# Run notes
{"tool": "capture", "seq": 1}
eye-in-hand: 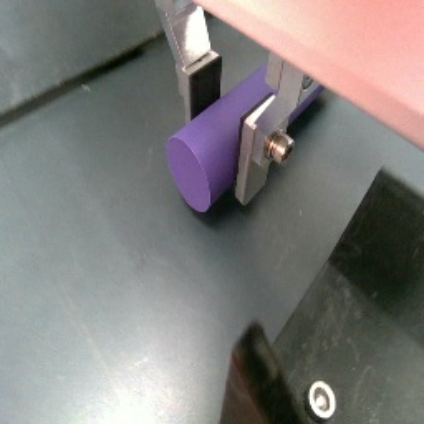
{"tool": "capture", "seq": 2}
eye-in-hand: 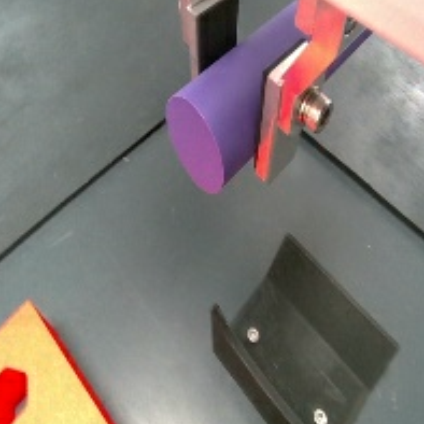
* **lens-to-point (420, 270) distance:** 349 millimeters
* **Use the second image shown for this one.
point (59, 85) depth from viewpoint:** 374 millimeters
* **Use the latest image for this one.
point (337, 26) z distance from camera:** 96 millimeters
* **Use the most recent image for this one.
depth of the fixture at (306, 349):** 310 millimeters
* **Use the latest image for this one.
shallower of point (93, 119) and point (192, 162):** point (192, 162)
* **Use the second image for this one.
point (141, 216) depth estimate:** 386 millimeters
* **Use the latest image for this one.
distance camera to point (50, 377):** 264 millimeters
